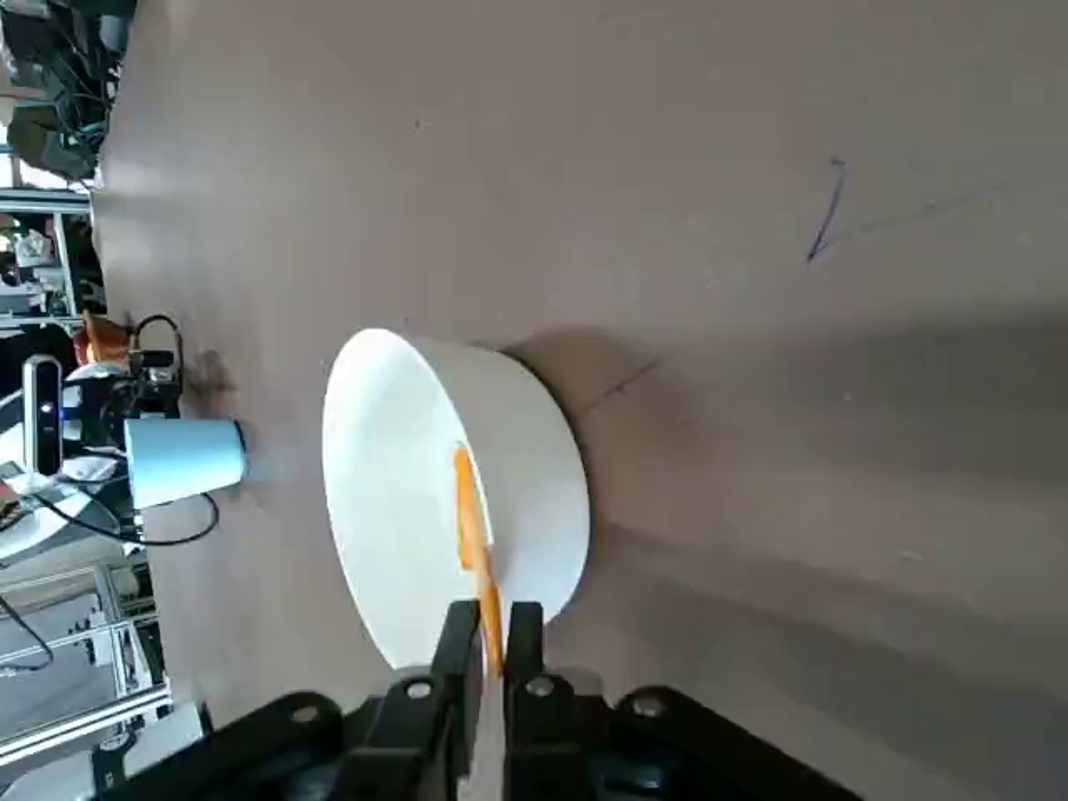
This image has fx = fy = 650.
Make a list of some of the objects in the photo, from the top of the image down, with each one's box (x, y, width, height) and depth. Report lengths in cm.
white bowl: [322, 329, 269, 339]; 24.4 cm
light blue cup: [125, 419, 122, 90]; 51.3 cm

